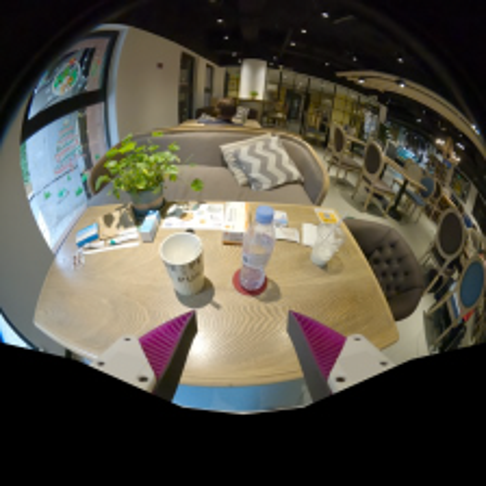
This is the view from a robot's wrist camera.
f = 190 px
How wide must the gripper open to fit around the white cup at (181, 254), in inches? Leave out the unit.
2.9
